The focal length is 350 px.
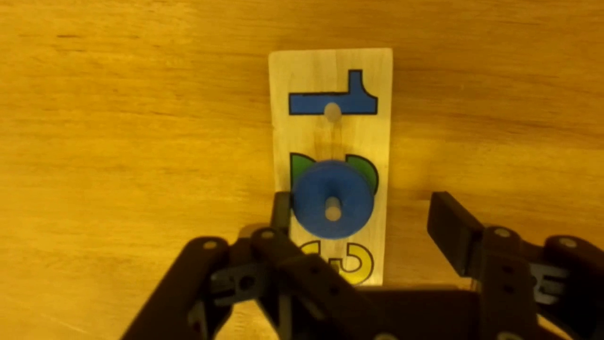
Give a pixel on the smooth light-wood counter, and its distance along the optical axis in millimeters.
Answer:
(142, 142), 178 millimeters

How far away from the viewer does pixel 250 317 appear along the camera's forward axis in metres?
0.208

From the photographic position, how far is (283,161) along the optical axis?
6.90 inches

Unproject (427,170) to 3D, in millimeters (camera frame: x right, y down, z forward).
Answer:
(62, 0, 173)

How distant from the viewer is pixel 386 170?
6.77 inches

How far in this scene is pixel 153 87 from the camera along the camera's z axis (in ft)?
0.556

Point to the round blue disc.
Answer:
(354, 202)

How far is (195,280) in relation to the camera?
9.5 centimetres

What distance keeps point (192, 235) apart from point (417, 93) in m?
0.139

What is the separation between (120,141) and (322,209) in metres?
0.110

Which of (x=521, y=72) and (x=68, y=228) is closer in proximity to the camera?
(x=521, y=72)

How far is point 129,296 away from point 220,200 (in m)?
0.087

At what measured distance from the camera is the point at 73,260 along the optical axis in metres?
0.202

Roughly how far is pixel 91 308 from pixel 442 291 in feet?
0.688

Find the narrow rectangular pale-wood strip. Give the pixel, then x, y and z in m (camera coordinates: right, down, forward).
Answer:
(330, 62), at (0.013, -0.050, 0.160)

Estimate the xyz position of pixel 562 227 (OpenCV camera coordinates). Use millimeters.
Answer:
(133, 29, 178)

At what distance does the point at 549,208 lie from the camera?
17.5 centimetres

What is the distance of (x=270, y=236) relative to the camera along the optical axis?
0.389ft

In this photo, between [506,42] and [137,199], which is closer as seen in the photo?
[506,42]

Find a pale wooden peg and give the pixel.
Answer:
(333,210)
